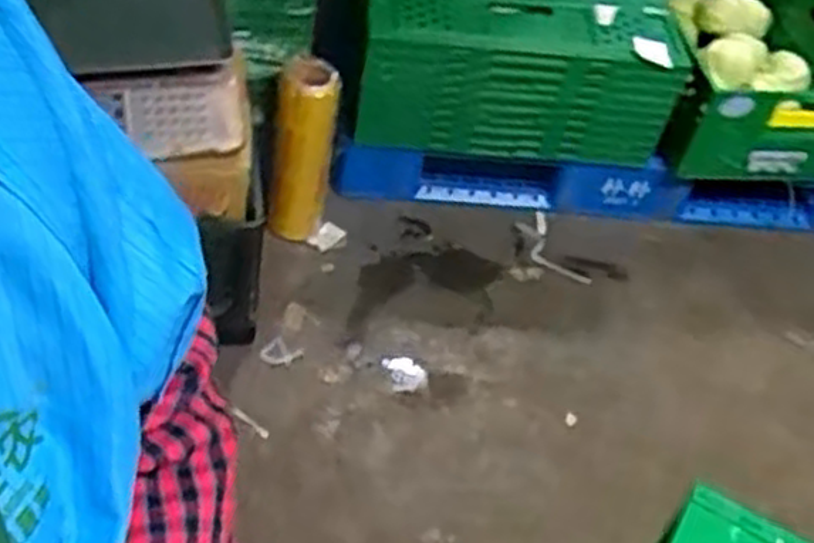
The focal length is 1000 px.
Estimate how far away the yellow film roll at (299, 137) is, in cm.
188.9
